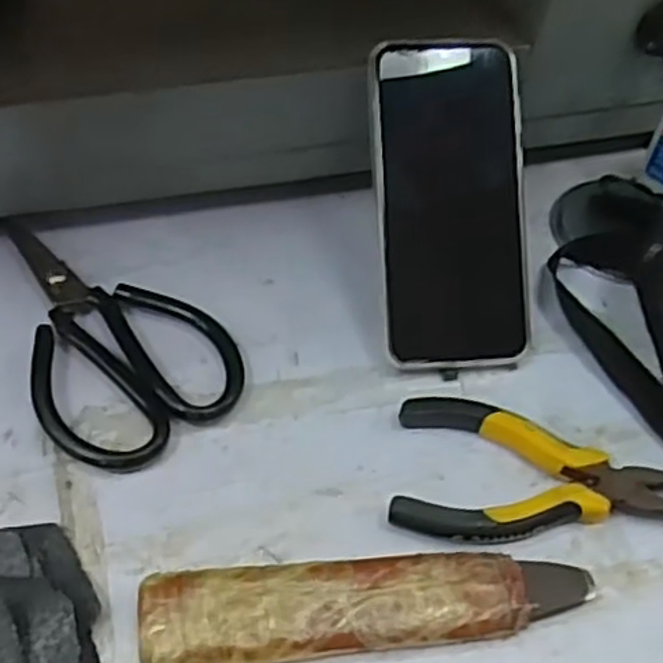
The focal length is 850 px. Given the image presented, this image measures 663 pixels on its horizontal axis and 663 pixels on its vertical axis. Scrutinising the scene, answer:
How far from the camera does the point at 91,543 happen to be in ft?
1.198

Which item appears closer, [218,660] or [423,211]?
[218,660]

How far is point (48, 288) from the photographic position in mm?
439

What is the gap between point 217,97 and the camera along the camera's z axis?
1.444 ft

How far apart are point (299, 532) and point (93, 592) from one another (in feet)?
0.305

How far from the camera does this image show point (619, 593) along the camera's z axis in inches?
14.59

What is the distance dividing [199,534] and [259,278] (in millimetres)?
152

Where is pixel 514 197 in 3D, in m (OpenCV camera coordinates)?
(0.094, -0.068, 0.446)

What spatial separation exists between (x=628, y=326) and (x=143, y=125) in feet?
0.906

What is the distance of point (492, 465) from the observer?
16.11 inches

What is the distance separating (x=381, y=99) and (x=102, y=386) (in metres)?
0.201

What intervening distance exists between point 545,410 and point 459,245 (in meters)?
0.094

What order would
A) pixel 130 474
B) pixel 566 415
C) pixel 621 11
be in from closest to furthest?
pixel 130 474 → pixel 566 415 → pixel 621 11

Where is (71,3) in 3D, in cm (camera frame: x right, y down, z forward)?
(-13.5, -17.0, 45.0)

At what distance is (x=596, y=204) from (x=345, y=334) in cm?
18.3

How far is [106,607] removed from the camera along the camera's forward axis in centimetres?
34.7

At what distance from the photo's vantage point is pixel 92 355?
42.5 cm

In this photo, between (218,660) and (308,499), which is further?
(308,499)

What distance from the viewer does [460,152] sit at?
1.453 feet

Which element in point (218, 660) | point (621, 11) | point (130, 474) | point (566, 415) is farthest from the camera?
point (621, 11)

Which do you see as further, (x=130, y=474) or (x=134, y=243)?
(x=134, y=243)

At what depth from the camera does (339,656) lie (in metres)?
0.342

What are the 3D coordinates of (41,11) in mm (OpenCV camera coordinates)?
(-149, -164, 444)
